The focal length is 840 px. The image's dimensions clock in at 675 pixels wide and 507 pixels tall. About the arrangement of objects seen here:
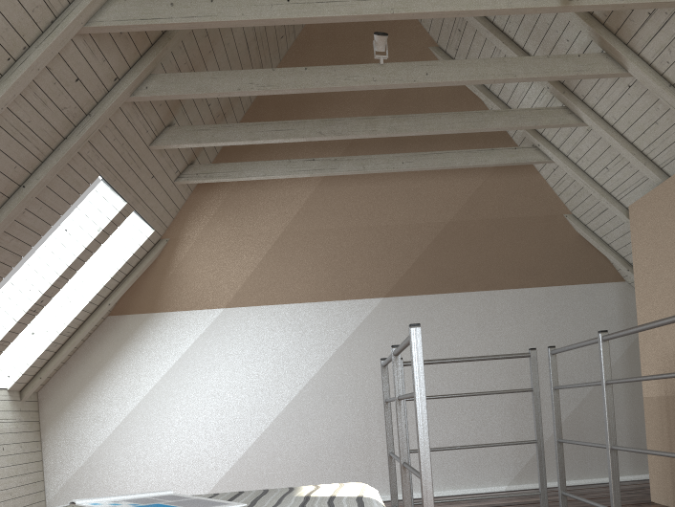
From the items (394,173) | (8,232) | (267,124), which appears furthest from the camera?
(394,173)

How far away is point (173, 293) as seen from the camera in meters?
5.32

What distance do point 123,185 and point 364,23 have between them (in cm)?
154

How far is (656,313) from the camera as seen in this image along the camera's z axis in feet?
13.3

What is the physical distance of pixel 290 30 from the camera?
4.55 m

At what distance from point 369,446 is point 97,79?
2866mm

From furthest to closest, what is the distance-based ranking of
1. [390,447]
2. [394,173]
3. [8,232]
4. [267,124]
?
[394,173], [267,124], [390,447], [8,232]

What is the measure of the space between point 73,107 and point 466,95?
2330 millimetres

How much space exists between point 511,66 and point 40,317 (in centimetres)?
296

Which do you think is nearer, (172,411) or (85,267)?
(85,267)

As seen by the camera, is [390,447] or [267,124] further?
[267,124]

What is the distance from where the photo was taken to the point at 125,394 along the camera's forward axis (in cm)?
529

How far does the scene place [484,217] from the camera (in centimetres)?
519

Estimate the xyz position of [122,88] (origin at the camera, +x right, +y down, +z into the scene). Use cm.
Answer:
(-81, -61, 343)

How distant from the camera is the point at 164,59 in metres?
3.63

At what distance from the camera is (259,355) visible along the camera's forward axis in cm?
533

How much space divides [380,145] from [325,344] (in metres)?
1.28

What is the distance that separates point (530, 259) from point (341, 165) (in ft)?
4.71

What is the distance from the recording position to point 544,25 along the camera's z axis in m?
3.82

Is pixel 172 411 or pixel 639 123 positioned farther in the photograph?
pixel 172 411

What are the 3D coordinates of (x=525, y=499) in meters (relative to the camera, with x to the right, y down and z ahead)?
(1.08, 1.40, 4.63)

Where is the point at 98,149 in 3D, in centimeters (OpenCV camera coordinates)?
(-99, -42, 370)

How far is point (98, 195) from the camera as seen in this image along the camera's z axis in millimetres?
4360
